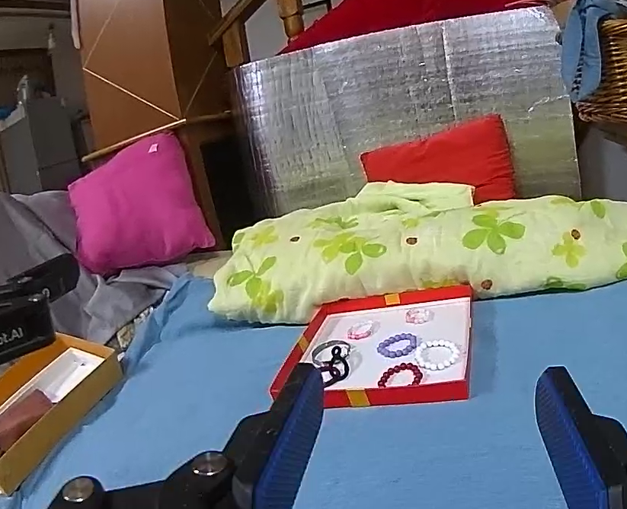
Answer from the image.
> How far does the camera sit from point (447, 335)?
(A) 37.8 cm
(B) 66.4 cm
B
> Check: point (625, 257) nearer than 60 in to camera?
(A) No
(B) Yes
B
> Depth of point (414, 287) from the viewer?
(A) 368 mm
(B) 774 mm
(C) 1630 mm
B
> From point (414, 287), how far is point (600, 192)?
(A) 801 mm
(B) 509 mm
A
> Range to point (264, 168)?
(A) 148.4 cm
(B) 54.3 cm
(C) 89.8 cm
A
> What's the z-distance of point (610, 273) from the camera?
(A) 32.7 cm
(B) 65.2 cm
B
